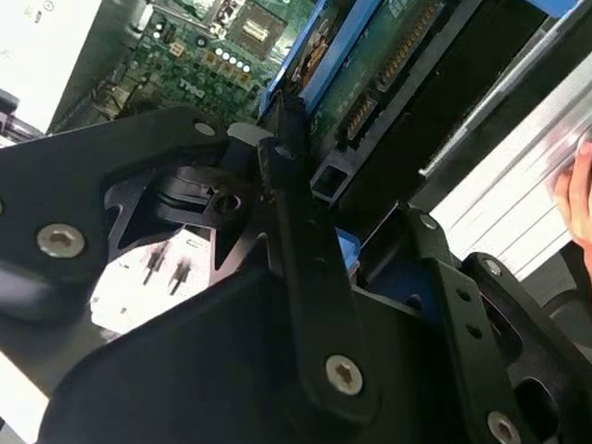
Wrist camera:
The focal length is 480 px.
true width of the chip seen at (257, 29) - 39 mm
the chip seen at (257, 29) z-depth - 428 mm
